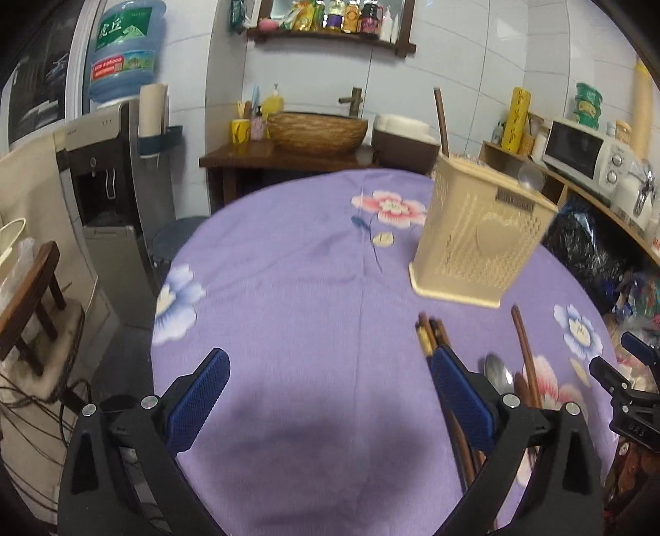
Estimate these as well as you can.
Prompt: Which one is closer to the lens, the point at (234, 413) or the point at (518, 310), in this image?
Response: the point at (234, 413)

Prompt: Which one is closer to the lens, the point at (326, 196) or the point at (508, 212), in this image?
Response: the point at (508, 212)

Prompt: Which one is closer to the lens, the point at (231, 261) or the point at (504, 360), in this image?
Response: the point at (504, 360)

